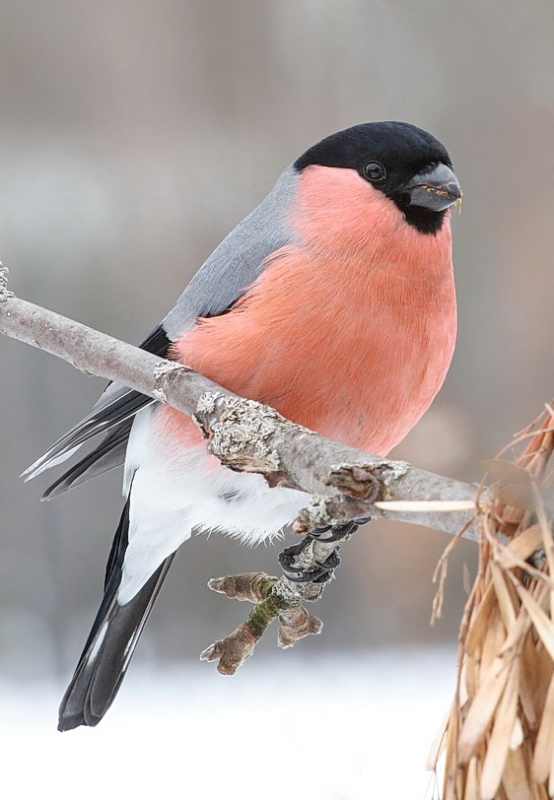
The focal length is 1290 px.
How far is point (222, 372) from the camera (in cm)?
27.0
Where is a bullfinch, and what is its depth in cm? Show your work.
Pixel: (283, 349)
Edges: (61, 728), (436, 142)
Span in pixels = √((436 − 61)² + (728 − 142)²) = 696 px
Physical span ≈ 15.0 cm
Depth = focal length × physical span / span in pixels = 1290 × 15.0 / 696 = 27.8 cm
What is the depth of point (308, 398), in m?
0.27
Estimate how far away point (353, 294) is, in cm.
26.6
